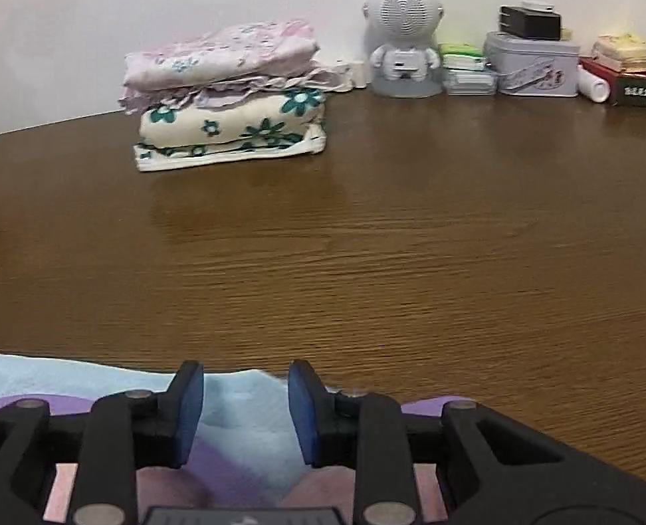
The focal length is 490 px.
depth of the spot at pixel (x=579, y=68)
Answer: The spot at pixel (x=579, y=68) sits about 0.510m away.
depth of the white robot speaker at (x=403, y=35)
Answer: The white robot speaker at (x=403, y=35) sits about 0.491m away.
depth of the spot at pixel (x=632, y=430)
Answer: The spot at pixel (x=632, y=430) sits about 0.163m away.
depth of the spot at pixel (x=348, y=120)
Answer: The spot at pixel (x=348, y=120) sits about 0.462m away.
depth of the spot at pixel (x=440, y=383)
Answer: The spot at pixel (x=440, y=383) sits about 0.195m away.
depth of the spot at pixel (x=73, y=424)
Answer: The spot at pixel (x=73, y=424) sits about 0.082m away.
